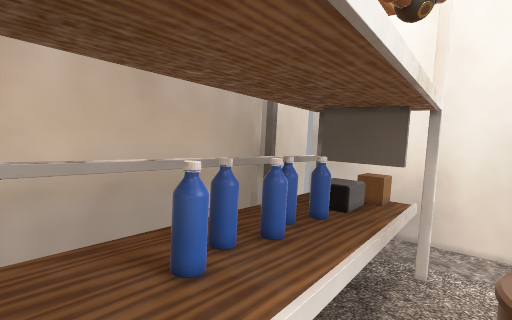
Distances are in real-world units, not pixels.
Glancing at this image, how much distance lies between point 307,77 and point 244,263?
1.713ft

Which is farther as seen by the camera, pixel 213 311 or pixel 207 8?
pixel 213 311

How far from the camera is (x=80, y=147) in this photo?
0.976m

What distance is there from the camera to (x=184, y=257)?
21.64 inches

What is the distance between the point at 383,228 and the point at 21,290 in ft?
2.996

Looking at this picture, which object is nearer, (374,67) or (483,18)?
(374,67)

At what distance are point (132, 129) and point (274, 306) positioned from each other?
2.898 ft

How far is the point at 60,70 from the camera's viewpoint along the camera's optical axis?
2.992 ft

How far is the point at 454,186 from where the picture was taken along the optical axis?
1.851 m

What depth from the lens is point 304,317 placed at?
48.6 cm

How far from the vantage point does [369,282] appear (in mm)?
1382

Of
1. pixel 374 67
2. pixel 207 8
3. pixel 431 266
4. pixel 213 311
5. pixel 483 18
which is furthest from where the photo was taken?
pixel 483 18

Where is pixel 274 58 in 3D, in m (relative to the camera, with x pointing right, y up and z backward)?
(0.041, 0.225, -0.655)

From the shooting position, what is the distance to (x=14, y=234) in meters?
0.854

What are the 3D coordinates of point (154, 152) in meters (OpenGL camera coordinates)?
(-0.414, 0.031, -1.202)

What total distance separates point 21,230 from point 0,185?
0.478 feet

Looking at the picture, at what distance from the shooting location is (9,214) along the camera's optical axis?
33.11 inches

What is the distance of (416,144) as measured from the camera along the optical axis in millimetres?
1972

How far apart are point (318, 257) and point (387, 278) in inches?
37.55

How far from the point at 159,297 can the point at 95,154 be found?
2.310 feet

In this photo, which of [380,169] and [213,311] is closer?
[213,311]

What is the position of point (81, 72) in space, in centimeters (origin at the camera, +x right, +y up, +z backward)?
(-56.8, 28.5, -96.0)

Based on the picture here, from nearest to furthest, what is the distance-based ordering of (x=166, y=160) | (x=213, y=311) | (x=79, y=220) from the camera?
1. (x=213, y=311)
2. (x=166, y=160)
3. (x=79, y=220)
